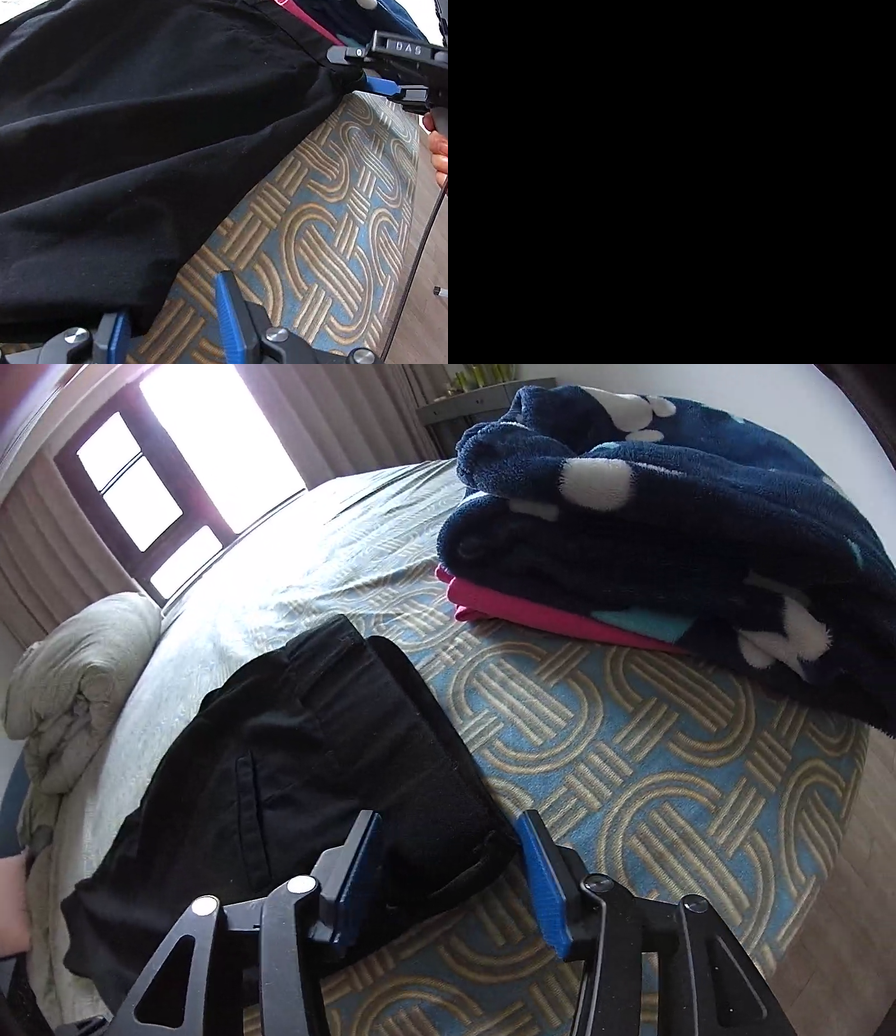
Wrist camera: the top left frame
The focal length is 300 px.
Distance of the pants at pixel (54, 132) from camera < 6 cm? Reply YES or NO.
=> NO
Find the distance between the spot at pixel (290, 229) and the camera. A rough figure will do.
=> 18 cm
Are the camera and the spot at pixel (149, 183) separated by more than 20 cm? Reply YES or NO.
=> NO
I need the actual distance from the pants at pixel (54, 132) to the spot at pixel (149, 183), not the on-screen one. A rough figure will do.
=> 6 cm
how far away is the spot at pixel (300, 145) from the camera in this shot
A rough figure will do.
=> 22 cm
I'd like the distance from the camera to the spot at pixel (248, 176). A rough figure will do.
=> 18 cm
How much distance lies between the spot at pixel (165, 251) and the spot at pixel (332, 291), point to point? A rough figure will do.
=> 11 cm
